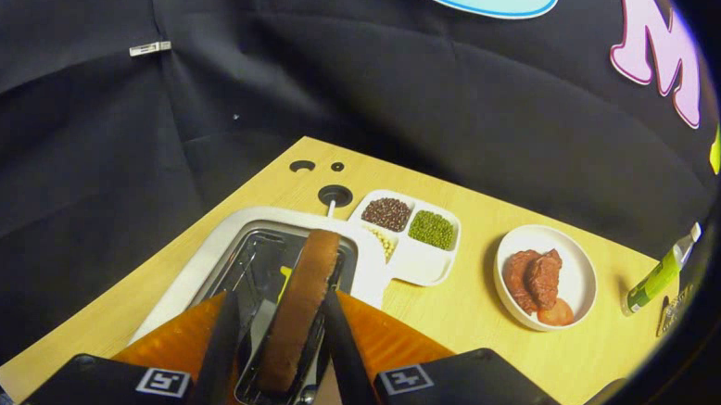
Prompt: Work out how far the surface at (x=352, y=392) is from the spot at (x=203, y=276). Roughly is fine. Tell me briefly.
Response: Roughly 13 centimetres.

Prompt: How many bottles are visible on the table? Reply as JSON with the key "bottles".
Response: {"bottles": 1}

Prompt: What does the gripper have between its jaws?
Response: A long brown block

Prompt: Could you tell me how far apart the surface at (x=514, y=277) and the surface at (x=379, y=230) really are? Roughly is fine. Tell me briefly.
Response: The distance is about 21 centimetres.

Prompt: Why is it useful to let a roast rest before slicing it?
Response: Resting helps the meat keep more of its juices when it is cut.

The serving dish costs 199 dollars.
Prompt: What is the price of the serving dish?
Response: 199 dollars

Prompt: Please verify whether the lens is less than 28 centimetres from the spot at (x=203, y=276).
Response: yes

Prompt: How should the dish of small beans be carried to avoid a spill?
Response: Keep it level and move slowly

